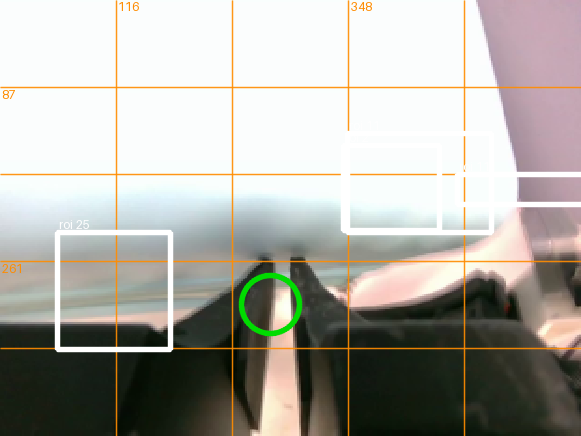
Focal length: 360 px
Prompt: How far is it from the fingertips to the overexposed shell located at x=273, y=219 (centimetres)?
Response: About 3.0 cm.

